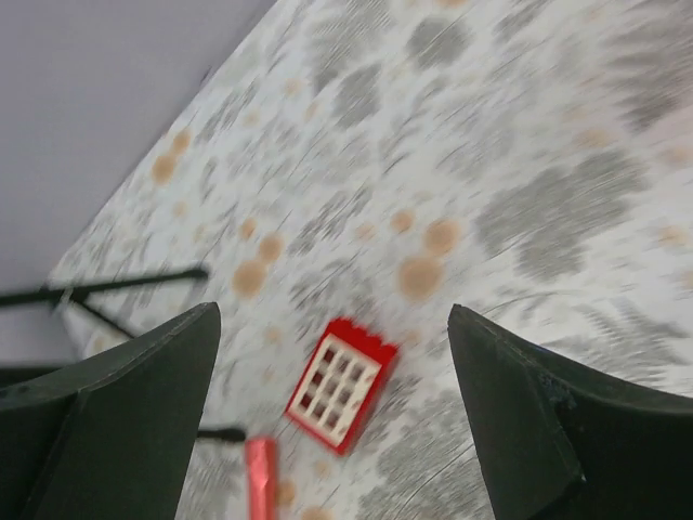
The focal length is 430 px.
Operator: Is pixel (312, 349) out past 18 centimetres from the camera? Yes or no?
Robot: yes
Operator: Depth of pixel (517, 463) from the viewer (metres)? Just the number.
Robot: 0.095
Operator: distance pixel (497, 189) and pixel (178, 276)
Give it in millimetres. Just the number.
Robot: 319
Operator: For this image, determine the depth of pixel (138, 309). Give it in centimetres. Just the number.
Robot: 51.0
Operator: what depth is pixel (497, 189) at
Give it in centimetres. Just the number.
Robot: 36.4
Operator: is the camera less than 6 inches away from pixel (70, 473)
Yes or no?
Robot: yes
